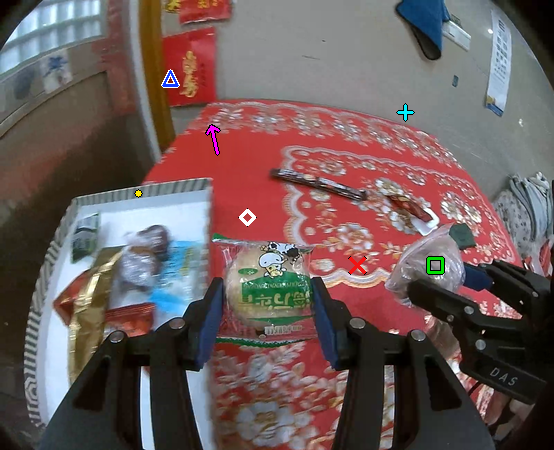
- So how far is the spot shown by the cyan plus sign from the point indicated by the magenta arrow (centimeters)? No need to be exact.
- About 67 cm.
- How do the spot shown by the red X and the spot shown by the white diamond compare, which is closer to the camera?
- The spot shown by the red X.
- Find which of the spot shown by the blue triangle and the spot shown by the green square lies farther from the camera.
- The spot shown by the blue triangle.
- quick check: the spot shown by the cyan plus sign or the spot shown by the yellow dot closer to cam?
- The spot shown by the yellow dot.
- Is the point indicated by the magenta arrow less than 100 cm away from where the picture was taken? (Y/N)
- Y.
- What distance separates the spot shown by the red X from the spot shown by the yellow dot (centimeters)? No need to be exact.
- About 29 cm.
